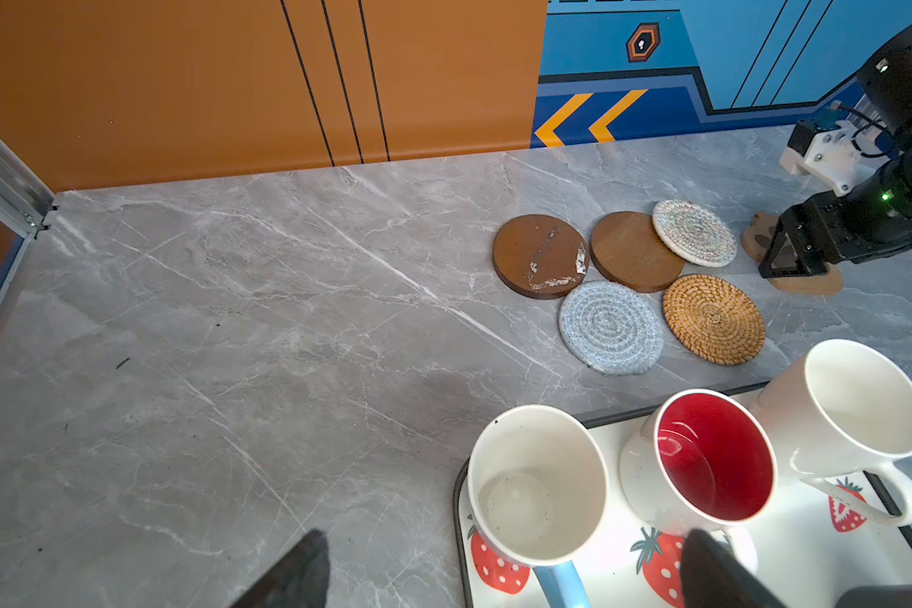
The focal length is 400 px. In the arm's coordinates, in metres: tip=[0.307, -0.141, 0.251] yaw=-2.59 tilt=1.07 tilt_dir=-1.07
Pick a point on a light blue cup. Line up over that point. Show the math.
Light blue cup: at (538, 489)
Spot straight below the gripper: (475, 598)
Offset right in the image: about 0.048 m
Offset up in the image: about 0.068 m
Image right, in the arm's axes = (cos(yaw), sin(yaw)) = (cos(-2.59), sin(-2.59)) = (-0.852, -0.524)
Image up, in the arm's axes = (-sin(yaw), cos(yaw)) = (0.524, -0.852)
Move = offset right * image right + offset up * image up = 0.048 * (-0.852, -0.524) + 0.068 * (0.524, -0.852) = (-0.005, -0.083) m
Target = tip + move = (0.307, -0.141) + (-0.005, -0.083) = (0.302, -0.224) m
Distance to move = sqrt((-0.005)^2 + (-0.083)^2) = 0.083 m
Lined up before the move (within 0.02 m)? 0.083 >= 0.02, so no
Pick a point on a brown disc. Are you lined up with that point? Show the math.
Brown disc: at (633, 250)
Spot straight below the gripper: (475, 598)
Offset right in the image: about 0.173 m
Offset up in the image: about 0.315 m
Image right, in the arm's axes = (cos(yaw), sin(yaw)) = (cos(-2.59), sin(-2.59)) = (-0.852, -0.524)
Image up, in the arm's axes = (-sin(yaw), cos(yaw)) = (0.524, -0.852)
Move = offset right * image right + offset up * image up = 0.173 * (-0.852, -0.524) + 0.315 * (0.524, -0.852) = (0.018, -0.359) m
Target = tip + move = (0.307, -0.141) + (0.018, -0.359) = (0.325, -0.500) m
Distance to move = sqrt(0.018^2 + (-0.359)^2) = 0.359 m
Lined up (within 0.02 m)? 0.359 >= 0.02, so no
